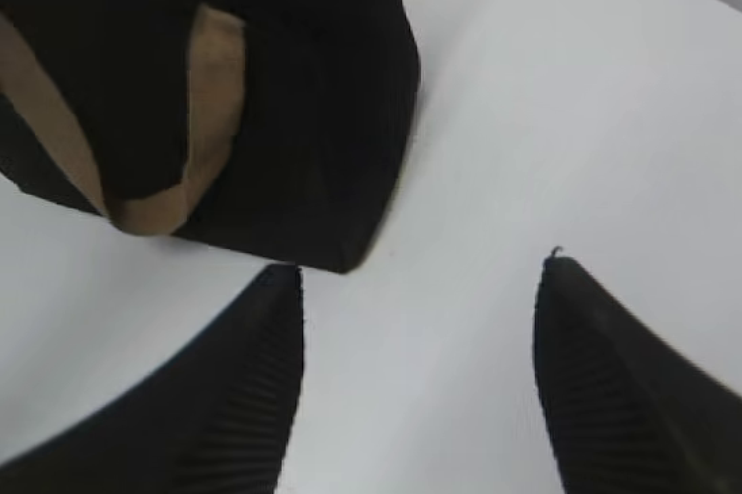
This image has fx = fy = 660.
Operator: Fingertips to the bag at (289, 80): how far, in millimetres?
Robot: Approximately 208 millimetres.
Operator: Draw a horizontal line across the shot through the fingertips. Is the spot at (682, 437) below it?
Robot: Yes.
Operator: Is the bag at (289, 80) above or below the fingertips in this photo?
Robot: Above.
